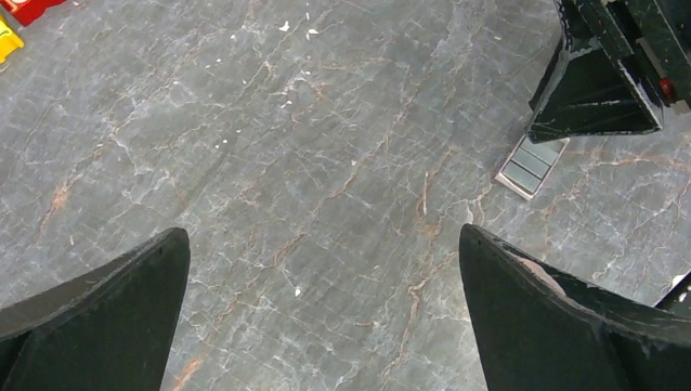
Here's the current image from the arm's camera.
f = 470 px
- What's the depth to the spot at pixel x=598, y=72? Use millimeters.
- approx. 257 mm
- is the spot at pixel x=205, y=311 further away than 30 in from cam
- no
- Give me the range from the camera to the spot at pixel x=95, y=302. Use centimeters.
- approx. 9 cm
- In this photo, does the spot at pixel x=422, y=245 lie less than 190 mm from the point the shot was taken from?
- no
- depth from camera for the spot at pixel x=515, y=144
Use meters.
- approx. 0.37 m
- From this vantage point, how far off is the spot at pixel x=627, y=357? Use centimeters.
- approx. 7 cm
